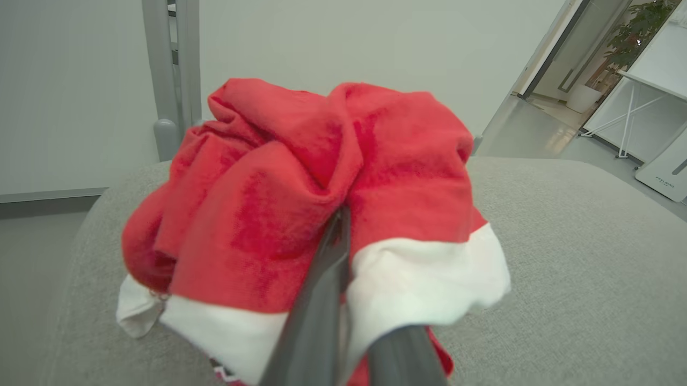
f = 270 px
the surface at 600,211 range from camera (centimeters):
39.1
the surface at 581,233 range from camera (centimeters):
32.3
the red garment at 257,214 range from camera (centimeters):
8.2
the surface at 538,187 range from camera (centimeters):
39.2
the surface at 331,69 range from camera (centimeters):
58.7
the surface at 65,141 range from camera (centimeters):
45.5
